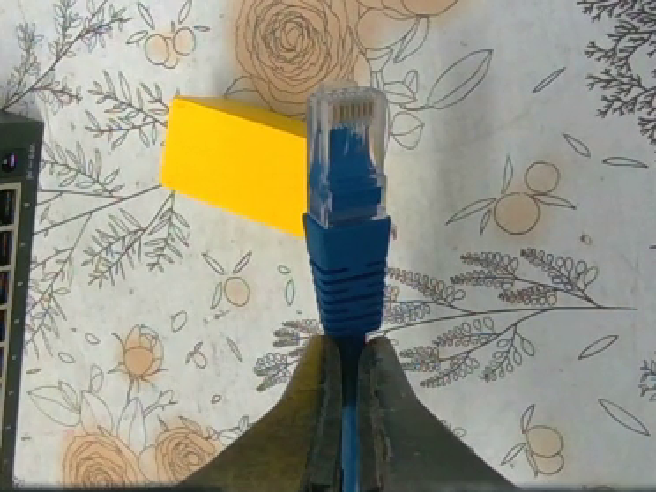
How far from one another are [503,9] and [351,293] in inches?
3.62

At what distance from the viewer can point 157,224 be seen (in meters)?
0.244

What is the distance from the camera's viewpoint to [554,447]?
195mm

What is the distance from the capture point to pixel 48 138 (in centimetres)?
26.0

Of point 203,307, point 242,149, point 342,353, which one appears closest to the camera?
point 342,353

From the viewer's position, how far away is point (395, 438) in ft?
0.301

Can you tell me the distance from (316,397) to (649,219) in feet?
0.349

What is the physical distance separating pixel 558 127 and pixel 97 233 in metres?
0.153

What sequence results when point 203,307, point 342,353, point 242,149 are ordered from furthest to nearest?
point 203,307 > point 242,149 > point 342,353

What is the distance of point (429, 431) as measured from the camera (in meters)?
0.094

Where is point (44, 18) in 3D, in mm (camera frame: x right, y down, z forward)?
(-92, -74, 252)

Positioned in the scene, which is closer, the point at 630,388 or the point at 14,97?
the point at 630,388

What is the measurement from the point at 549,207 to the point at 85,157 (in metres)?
0.151

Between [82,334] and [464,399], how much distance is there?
13.8 centimetres

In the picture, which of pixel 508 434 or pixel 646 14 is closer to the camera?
pixel 646 14

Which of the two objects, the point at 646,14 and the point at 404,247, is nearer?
the point at 646,14

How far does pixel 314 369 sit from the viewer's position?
121mm

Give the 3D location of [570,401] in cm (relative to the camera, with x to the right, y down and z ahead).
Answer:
(6.2, 4.0, 19.1)

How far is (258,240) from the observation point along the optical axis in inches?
8.93

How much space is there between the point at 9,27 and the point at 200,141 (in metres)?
0.105

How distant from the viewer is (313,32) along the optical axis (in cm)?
20.8

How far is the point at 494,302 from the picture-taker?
0.644ft

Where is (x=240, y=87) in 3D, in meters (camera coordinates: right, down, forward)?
(-0.025, -0.046, 0.222)
